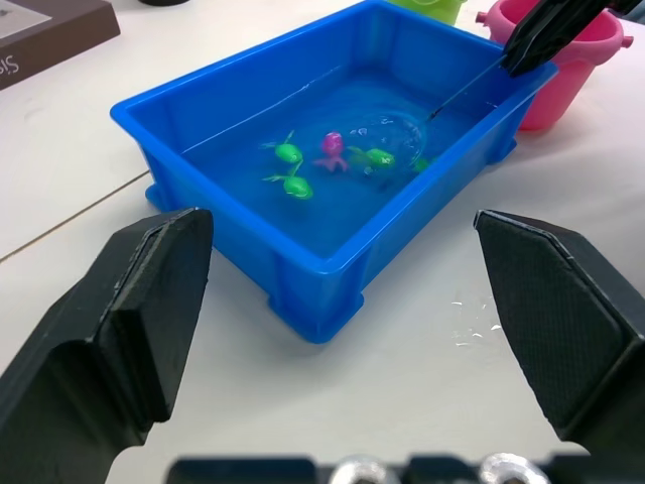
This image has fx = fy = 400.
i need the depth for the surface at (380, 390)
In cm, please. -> Around 21.0 centimetres.
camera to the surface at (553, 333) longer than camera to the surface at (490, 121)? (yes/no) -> No.
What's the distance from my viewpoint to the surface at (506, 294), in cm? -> I'd estimate 8.5 centimetres.
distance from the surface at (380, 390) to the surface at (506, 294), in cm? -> I'd say 14.3 centimetres.
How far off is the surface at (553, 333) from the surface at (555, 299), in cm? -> Roughly 0.6 centimetres.
